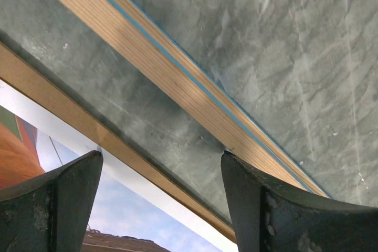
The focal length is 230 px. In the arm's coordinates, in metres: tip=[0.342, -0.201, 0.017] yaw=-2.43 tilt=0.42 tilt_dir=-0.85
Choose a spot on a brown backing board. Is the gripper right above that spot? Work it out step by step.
Brown backing board: pixel (52, 105)
Going straight down, the gripper lands at: (160, 147)
Gap right in the image: about -0.065 m
Gap up in the image: about 0.033 m
Image right, in the arm's axes = (cos(yaw), sin(yaw)) = (cos(-2.43), sin(-2.43)) = (-0.757, -0.653)
Image up, in the arm's axes = (-sin(yaw), cos(yaw)) = (0.653, -0.757)
Move = gap right * image right + gap up * image up = -0.065 * (-0.757, -0.653) + 0.033 * (0.653, -0.757) = (0.071, 0.017) m
New position = tip + move = (0.342, -0.201) + (0.071, 0.017) = (0.413, -0.184) m
Length of the move = sqrt(0.071^2 + 0.017^2) = 0.073 m
Lined up (within 0.02 m)? 0.073 >= 0.02, so no
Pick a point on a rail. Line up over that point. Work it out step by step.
Rail: pixel (179, 78)
Going straight down, the gripper lands at: (160, 147)
Gap right in the image: about 0.011 m
Gap up in the image: about 0.049 m
Image right, in the arm's axes = (cos(yaw), sin(yaw)) = (cos(-2.43), sin(-2.43)) = (-0.757, -0.653)
Image up, in the arm's axes = (-sin(yaw), cos(yaw)) = (0.653, -0.757)
Move = gap right * image right + gap up * image up = 0.011 * (-0.757, -0.653) + 0.049 * (0.653, -0.757) = (0.024, -0.044) m
New position = tip + move = (0.342, -0.201) + (0.024, -0.044) = (0.366, -0.245) m
Length of the move = sqrt(0.024^2 + (-0.044)^2) = 0.050 m
Lined up already (within 0.02 m)? 0.050 >= 0.02, so no
